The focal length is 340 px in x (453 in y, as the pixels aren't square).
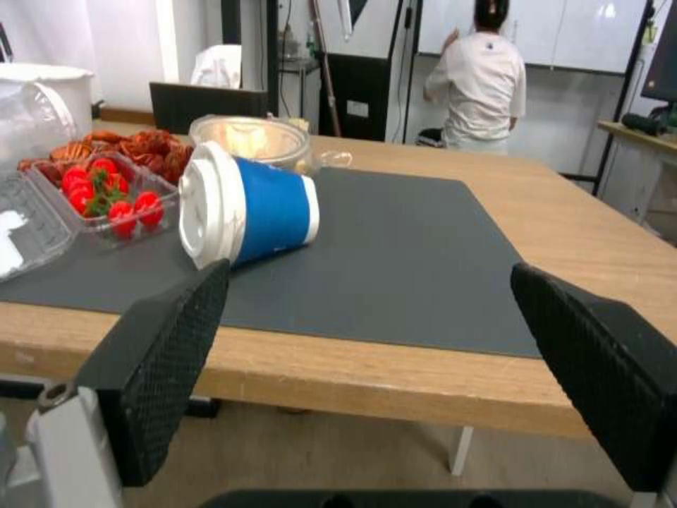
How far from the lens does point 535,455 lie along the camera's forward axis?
108.5cm

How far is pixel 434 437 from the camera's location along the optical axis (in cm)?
112.3

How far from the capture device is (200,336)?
0.314ft

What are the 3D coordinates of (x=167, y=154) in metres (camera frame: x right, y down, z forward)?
(-0.242, -0.107, 0.483)

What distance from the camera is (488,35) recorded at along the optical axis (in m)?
1.81

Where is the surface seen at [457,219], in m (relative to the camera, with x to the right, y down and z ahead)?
(0.146, -0.032, 0.418)

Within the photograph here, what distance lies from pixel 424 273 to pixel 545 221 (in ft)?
0.75

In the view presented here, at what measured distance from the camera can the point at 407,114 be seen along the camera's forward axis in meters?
2.47

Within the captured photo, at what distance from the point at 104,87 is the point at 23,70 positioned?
17.0 cm

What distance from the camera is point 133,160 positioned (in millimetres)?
465

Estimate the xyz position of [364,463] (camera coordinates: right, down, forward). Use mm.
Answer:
(79, 474, 1030)

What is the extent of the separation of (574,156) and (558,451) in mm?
2408

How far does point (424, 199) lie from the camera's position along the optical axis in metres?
0.48

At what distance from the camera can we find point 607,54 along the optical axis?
231.1cm

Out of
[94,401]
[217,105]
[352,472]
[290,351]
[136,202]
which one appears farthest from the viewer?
[352,472]

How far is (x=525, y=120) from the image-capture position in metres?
2.77

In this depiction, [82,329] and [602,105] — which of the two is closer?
[82,329]

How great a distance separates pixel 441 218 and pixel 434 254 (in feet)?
0.29

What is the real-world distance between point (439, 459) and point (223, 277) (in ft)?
3.67

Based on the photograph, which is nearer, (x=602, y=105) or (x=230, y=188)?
(x=230, y=188)

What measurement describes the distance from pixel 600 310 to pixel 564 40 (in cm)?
286.7

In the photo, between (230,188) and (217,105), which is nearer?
(230,188)

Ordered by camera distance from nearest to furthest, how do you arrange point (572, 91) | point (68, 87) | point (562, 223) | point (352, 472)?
1. point (562, 223)
2. point (68, 87)
3. point (352, 472)
4. point (572, 91)
